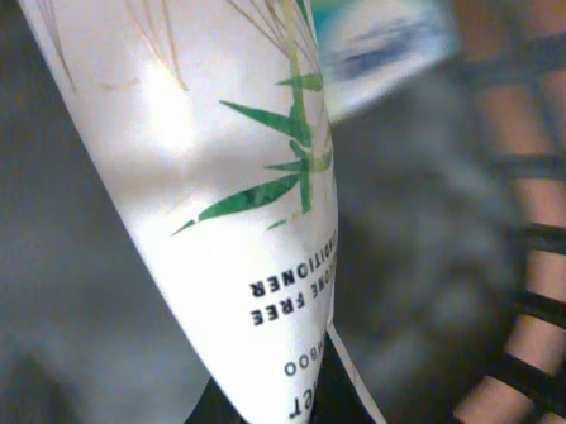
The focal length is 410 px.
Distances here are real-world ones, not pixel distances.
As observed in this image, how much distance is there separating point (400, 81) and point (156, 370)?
0.113 m

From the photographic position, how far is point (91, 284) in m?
0.105

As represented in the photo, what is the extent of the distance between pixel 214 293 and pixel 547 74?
11.4cm

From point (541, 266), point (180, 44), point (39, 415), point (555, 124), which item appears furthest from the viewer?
point (541, 266)

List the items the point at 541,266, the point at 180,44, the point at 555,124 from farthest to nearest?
1. the point at 541,266
2. the point at 555,124
3. the point at 180,44

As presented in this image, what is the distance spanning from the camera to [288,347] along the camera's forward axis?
64 millimetres

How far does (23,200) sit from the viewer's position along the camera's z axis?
9.7 cm

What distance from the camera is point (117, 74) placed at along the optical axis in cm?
6.1

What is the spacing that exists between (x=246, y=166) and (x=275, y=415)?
0.038 m

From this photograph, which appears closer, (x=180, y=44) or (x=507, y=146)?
(x=180, y=44)

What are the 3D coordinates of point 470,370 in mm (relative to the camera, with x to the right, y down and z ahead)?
(72, 61, 156)

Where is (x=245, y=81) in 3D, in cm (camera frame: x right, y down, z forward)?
(-0.6, -2.0, 6.3)

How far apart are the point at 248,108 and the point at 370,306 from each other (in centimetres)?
9.8

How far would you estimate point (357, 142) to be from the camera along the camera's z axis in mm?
128

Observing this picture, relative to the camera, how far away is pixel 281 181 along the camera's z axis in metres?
0.065

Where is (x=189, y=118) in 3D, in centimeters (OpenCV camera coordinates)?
(-1.4, -1.4, 6.1)

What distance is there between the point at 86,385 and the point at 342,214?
8.6cm

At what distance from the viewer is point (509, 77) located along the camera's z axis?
124 mm

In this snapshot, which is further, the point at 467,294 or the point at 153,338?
the point at 467,294

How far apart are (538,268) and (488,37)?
86 mm

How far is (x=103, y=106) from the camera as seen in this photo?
6.3 centimetres

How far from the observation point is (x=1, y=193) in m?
0.095

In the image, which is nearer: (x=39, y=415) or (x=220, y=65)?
(x=220, y=65)
